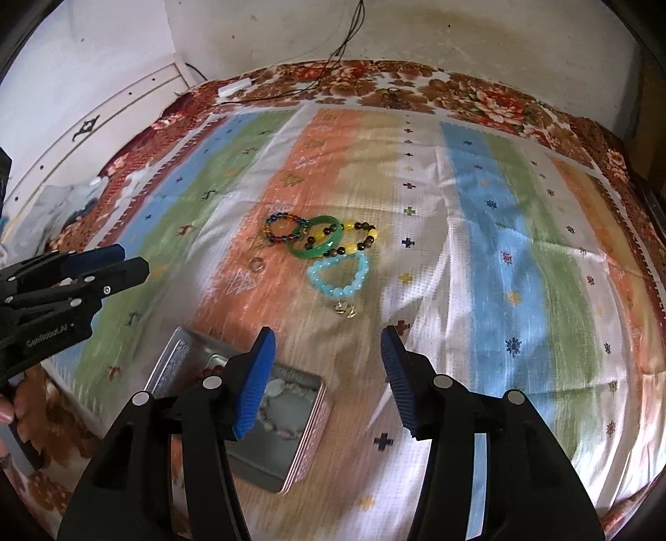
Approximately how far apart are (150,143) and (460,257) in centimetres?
93.0

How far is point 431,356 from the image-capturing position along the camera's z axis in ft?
0.740

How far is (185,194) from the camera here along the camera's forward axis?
415 millimetres

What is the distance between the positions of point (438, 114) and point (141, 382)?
0.835 meters

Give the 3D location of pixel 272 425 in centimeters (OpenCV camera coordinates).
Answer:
(-5.3, 13.6, 19.4)

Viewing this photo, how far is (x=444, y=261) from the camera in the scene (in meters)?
0.285

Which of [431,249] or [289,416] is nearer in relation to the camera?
[289,416]

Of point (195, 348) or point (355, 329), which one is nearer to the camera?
point (195, 348)

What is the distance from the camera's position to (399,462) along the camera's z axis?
0.163 m

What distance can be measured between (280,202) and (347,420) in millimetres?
310

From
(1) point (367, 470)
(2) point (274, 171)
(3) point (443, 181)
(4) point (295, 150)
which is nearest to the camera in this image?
(1) point (367, 470)

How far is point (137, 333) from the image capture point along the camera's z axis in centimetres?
25.0

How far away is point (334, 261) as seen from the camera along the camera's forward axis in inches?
11.88

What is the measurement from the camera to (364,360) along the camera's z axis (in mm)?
230

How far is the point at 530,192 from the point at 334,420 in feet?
1.665

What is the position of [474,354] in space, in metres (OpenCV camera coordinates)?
(0.145, 0.083, 0.222)

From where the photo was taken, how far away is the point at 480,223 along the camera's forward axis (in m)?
0.314
